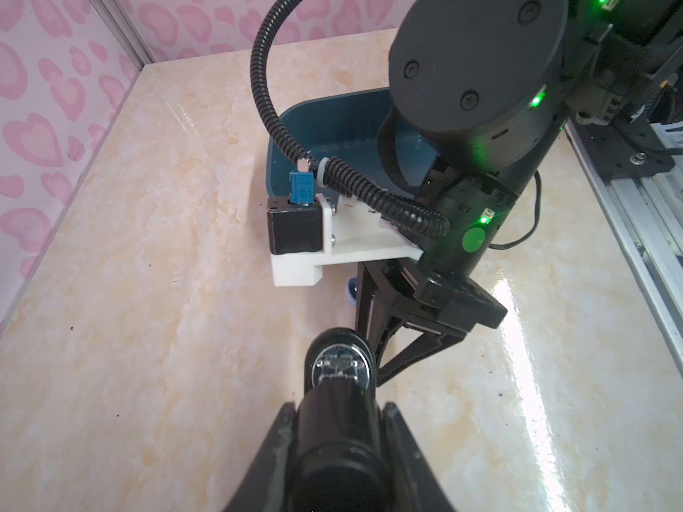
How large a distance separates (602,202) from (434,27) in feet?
1.10

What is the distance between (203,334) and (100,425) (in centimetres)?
12.3

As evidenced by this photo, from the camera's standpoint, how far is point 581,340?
0.865ft

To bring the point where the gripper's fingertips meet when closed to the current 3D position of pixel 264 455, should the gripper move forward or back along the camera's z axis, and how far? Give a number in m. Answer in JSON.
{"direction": "back", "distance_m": 0.024}

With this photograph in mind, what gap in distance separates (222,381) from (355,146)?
31.4cm

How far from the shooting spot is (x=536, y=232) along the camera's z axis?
0.32 meters

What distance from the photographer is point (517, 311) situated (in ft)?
0.93

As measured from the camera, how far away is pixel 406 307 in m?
0.17

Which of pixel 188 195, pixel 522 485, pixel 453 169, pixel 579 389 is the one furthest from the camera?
pixel 188 195

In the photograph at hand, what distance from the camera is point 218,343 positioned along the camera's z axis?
0.998ft

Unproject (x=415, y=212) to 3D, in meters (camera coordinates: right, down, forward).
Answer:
(0.036, -0.020, 0.141)

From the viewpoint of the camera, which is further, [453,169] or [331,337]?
[453,169]

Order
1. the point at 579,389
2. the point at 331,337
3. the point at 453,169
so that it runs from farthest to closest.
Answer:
the point at 579,389 > the point at 453,169 > the point at 331,337

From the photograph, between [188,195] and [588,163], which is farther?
[188,195]

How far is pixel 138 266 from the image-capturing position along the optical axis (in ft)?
1.19

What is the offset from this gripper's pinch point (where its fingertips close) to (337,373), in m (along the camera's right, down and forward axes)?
(0.000, -0.006, 0.021)

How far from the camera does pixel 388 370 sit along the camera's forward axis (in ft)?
0.70

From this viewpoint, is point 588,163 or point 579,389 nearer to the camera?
point 579,389

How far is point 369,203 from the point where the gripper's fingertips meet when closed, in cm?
9.2

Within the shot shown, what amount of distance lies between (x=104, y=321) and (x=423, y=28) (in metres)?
0.41

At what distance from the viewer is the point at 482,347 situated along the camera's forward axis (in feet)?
0.89

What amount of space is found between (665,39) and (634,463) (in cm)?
26.9

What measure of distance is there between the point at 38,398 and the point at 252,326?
0.791 ft

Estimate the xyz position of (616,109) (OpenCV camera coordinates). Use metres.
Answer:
(0.137, -0.068, 0.144)

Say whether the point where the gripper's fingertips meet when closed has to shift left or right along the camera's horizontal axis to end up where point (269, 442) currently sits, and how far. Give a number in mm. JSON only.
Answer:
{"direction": "left", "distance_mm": 17}

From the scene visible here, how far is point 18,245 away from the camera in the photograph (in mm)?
393

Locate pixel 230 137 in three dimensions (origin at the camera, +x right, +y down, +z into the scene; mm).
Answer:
(-175, -175, 448)
